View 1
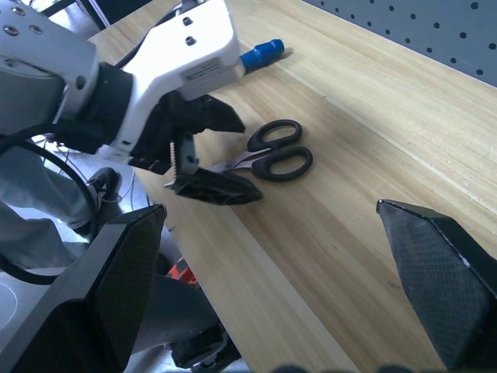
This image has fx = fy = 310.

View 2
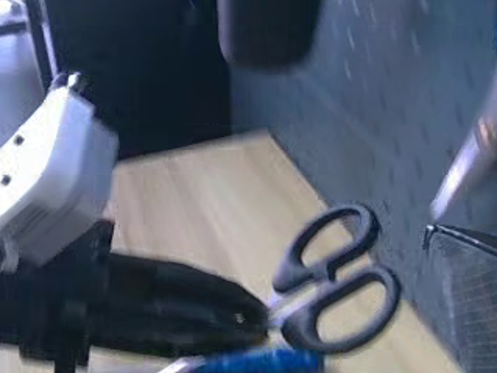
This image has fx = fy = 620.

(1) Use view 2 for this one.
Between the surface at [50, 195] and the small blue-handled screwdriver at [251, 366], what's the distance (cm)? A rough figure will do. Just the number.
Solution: 24
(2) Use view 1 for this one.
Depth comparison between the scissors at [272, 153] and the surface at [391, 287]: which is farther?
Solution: scissors at [272, 153]
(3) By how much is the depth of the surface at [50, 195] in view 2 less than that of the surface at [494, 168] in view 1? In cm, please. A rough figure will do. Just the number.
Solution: 5
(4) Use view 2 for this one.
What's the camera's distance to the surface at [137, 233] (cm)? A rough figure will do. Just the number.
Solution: 55
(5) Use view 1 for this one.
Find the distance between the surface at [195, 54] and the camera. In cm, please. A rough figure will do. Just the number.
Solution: 16
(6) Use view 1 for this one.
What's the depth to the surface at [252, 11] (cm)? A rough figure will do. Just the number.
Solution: 43
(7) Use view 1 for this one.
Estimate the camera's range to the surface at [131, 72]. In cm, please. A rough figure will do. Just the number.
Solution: 18
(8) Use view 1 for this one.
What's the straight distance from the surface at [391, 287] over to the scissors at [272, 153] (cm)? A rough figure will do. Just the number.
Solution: 14
